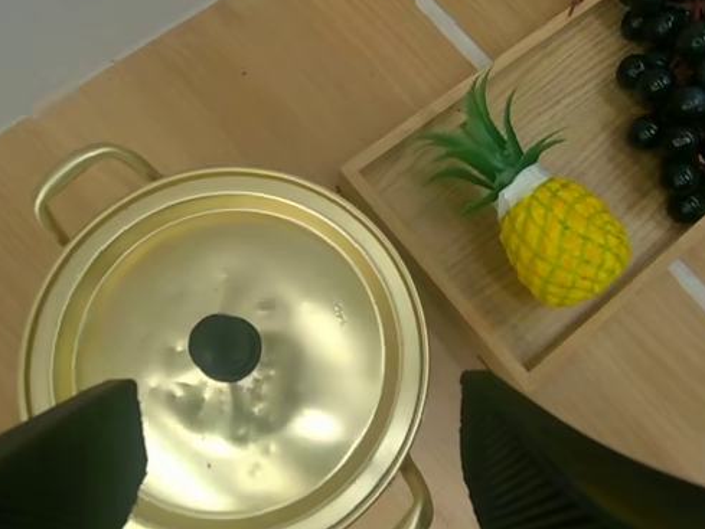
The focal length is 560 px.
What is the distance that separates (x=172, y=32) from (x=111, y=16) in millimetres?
44

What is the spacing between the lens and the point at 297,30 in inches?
14.42

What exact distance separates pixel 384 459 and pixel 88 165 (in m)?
0.176

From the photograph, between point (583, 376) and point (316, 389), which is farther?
point (583, 376)

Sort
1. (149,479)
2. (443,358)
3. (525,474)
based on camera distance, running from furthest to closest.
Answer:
(443,358), (149,479), (525,474)

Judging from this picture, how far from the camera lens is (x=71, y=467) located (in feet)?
0.305

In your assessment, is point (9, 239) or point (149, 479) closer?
point (149, 479)

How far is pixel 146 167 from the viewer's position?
255mm

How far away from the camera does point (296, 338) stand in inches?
9.51

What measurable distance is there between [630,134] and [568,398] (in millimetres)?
162

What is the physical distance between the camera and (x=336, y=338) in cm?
24.5

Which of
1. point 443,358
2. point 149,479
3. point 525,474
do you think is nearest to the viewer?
point 525,474

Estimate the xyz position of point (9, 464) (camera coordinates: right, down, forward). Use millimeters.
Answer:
(-47, 28, 77)

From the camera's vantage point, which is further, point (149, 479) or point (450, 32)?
point (450, 32)

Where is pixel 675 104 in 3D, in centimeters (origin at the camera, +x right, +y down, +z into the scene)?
(18.4, -9.1, 31.4)

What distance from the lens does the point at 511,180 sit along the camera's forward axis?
28.6 centimetres

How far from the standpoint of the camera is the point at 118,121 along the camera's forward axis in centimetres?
34.2

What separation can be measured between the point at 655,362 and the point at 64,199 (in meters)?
0.358

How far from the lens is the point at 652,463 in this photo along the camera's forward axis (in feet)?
1.010

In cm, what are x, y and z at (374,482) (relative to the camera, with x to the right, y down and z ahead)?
(0.9, 9.0, 23.0)

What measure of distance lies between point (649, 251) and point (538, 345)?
9.3cm

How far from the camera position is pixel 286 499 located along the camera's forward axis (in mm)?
228

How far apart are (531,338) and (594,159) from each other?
0.123m
